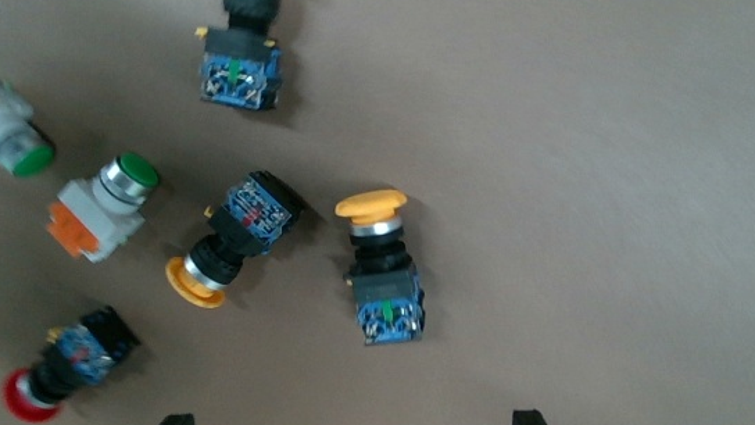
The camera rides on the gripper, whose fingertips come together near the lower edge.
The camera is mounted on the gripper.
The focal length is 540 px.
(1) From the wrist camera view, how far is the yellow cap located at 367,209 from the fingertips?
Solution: About 13.2 centimeters
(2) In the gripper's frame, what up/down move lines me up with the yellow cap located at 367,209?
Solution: Up 5.5 centimeters
